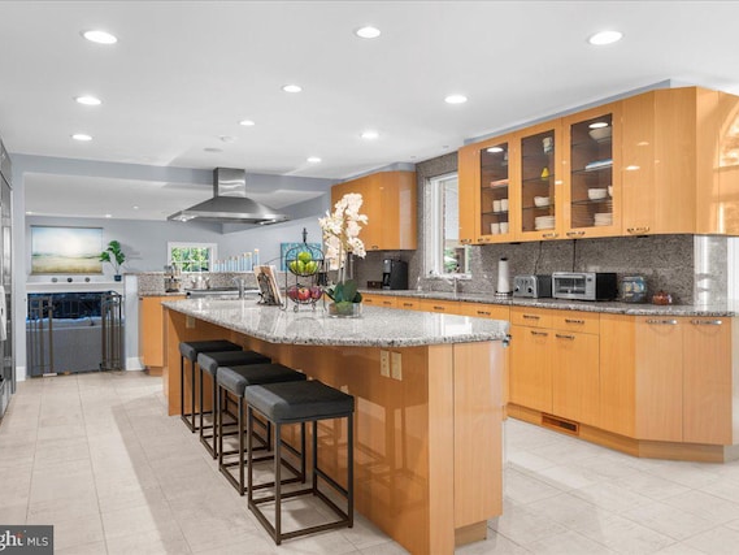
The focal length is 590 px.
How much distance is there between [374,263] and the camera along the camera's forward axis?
7781 mm

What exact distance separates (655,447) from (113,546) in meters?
3.01

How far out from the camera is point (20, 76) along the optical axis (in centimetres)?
385

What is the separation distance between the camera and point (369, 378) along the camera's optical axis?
8.79ft

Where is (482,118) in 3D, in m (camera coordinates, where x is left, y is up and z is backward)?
(-0.95, 1.34, -4.94)

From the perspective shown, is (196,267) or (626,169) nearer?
(626,169)

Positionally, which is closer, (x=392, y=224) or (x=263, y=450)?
(x=263, y=450)

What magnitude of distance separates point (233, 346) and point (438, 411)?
7.30ft

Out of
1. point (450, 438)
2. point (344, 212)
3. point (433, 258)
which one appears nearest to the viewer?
point (450, 438)

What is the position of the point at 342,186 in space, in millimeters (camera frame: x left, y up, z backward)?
(356, 1193, -7710)

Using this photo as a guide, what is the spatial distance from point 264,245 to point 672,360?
1166 cm

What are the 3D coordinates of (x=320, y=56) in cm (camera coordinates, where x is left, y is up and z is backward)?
(29, 132, -351)

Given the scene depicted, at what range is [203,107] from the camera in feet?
15.0

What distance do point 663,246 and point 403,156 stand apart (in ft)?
10.4

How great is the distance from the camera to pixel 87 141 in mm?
5679

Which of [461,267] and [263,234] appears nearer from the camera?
[461,267]

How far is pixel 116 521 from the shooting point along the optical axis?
8.93 ft

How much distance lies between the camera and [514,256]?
5.38m

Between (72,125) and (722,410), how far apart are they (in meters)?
5.34

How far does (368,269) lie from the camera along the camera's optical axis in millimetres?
7915

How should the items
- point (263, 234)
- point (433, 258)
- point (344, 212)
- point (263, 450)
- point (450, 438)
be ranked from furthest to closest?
point (263, 234)
point (433, 258)
point (263, 450)
point (344, 212)
point (450, 438)

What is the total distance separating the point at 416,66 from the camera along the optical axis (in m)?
3.69

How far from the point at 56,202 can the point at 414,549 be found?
10.5 meters
